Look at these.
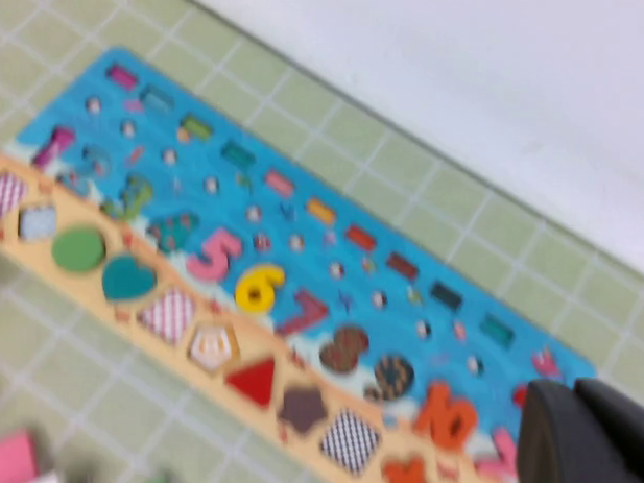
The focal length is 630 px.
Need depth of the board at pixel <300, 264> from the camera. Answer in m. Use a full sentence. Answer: Measured from the camera, the board at pixel <300, 264> is 0.476 m away.
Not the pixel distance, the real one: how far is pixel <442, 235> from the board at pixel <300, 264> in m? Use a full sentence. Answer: The Euclidean distance from pixel <442, 235> to the board at pixel <300, 264> measures 0.124 m.
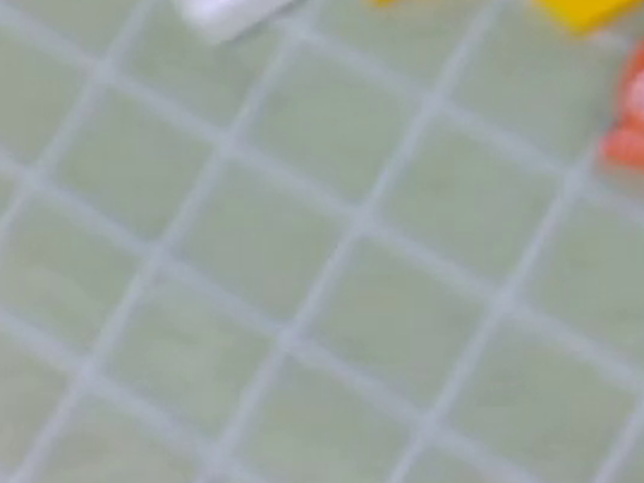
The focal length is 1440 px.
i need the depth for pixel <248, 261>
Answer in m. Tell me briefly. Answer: Pixel <248, 261> is at a depth of 0.436 m.
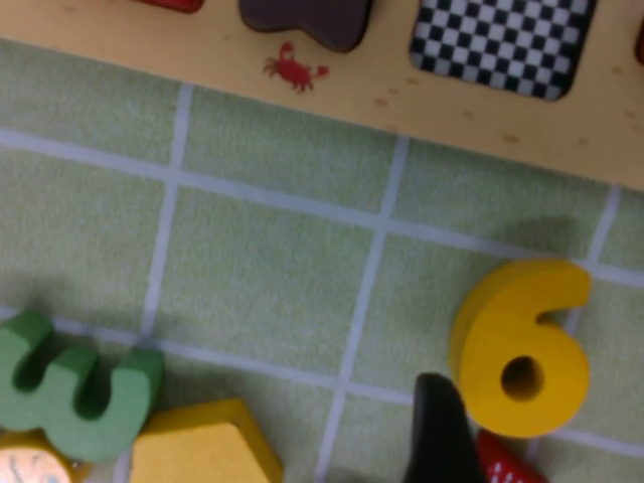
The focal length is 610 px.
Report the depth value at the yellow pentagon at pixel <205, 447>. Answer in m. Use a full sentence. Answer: Relative to the camera, the yellow pentagon at pixel <205, 447> sits at a depth of 0.152 m.
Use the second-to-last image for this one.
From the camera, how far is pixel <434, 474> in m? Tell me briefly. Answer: From the lens, pixel <434, 474> is about 0.416 m away.
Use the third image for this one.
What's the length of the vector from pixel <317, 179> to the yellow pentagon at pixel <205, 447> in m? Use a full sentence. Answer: The actual distance between pixel <317, 179> and the yellow pentagon at pixel <205, 447> is close to 0.072 m.
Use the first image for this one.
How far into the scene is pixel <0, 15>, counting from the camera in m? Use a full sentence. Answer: The estimated depth of pixel <0, 15> from the camera is 0.510 m.
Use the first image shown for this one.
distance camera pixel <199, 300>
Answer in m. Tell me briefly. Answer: From the lens, pixel <199, 300> is about 0.446 m away.
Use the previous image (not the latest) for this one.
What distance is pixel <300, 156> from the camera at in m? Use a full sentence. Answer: From the look of it, pixel <300, 156> is 0.438 m from the camera.
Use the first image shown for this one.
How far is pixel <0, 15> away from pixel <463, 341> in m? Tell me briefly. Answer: The straight-line distance between pixel <0, 15> and pixel <463, 341> is 0.450 m.
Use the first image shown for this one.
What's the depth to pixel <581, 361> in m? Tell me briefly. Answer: The camera's distance to pixel <581, 361> comes out to 0.496 m.
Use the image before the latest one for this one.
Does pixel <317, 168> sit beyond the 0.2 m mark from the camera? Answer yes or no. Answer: Yes
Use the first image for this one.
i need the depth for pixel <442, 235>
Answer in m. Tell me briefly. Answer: The distance between the lens and pixel <442, 235> is 0.518 m.
